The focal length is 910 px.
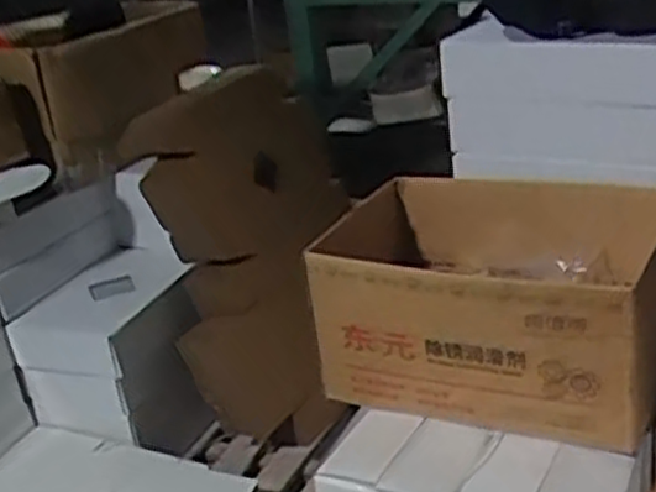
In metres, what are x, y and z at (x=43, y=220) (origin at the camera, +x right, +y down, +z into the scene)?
(-0.532, -0.047, 1.726)

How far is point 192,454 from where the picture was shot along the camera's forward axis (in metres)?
1.655

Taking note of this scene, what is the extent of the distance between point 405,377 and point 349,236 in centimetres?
20.7

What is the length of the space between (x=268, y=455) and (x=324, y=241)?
0.717m

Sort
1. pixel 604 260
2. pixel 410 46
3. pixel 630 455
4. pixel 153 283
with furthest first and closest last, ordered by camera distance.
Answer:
pixel 410 46, pixel 153 283, pixel 604 260, pixel 630 455

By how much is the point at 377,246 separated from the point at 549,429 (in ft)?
1.131

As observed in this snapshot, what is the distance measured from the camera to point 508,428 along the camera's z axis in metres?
1.074

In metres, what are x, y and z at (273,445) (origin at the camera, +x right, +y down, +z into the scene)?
(-0.104, 0.381, 1.738)

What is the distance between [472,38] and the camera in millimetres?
1270

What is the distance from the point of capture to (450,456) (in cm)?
107.0

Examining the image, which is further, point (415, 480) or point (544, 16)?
point (544, 16)

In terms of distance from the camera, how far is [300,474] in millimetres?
1641

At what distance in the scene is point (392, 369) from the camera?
1.114m

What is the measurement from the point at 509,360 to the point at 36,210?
3.383 ft

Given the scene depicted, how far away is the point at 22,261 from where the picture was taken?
5.516 ft

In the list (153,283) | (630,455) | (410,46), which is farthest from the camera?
(410,46)

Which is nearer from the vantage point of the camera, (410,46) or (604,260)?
(604,260)

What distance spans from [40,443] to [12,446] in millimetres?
62

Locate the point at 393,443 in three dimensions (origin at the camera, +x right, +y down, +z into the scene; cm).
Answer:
(7.8, 23.4, 107.5)

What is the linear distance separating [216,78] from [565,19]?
0.909 metres

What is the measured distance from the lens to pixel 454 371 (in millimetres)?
1069

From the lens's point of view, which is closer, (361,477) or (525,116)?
(361,477)

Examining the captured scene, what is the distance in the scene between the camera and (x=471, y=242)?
128.9cm
